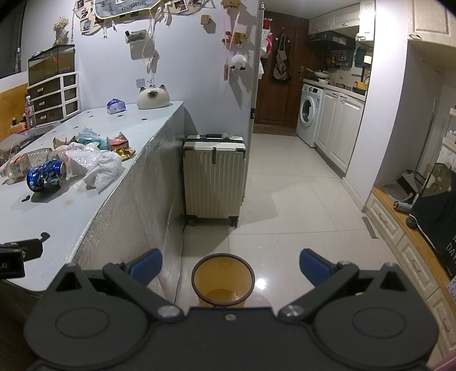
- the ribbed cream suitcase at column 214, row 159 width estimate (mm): 339
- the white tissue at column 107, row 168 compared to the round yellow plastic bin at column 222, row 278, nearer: white tissue
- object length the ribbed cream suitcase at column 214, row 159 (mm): 526
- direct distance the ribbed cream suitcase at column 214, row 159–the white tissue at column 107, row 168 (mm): 781
